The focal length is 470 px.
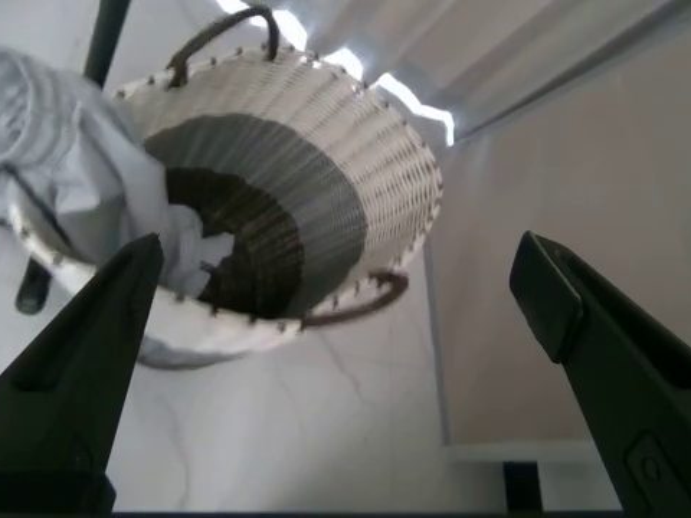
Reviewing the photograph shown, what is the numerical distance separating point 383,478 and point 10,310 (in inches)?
30.92

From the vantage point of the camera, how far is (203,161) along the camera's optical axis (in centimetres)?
75.3

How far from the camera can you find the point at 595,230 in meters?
1.030

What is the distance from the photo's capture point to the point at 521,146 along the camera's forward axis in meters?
1.227

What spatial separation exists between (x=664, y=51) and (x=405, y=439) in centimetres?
99.9

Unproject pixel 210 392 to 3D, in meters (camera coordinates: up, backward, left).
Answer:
(-0.245, -0.843, 0.248)

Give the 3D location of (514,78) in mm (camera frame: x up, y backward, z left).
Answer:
(520, -1384, -482)

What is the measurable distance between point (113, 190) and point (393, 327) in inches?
33.75

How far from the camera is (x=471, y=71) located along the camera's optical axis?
4.553ft

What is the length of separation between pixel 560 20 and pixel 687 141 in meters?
0.475

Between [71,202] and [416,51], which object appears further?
[416,51]

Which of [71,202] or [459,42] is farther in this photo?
[459,42]

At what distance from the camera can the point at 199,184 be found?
2.629 ft

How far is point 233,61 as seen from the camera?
51.7cm

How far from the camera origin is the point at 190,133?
25.44 inches

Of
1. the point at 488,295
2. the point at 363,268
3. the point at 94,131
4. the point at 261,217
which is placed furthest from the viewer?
the point at 488,295

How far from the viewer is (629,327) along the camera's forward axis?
0.476ft

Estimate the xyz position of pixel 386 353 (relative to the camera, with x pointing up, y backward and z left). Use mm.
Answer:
(-223, -1128, -95)

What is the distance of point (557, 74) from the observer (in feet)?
4.284

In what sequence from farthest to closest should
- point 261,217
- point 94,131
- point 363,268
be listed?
1. point 261,217
2. point 363,268
3. point 94,131

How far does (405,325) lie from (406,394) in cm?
17.0

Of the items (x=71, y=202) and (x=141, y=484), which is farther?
(x=141, y=484)

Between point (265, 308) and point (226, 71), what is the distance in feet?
1.538
